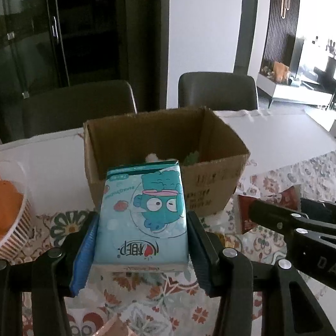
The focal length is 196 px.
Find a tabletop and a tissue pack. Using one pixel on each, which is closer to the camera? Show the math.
Tabletop: pixel (287, 147), depth ≈ 51.0 cm
Tissue pack: pixel (144, 217), depth ≈ 10.6 cm
Compare the depths: 10.6 < 51.0
Closer to the camera: tissue pack
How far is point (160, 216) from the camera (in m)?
0.105
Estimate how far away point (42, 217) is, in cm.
36.4
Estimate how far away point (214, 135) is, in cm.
35.5
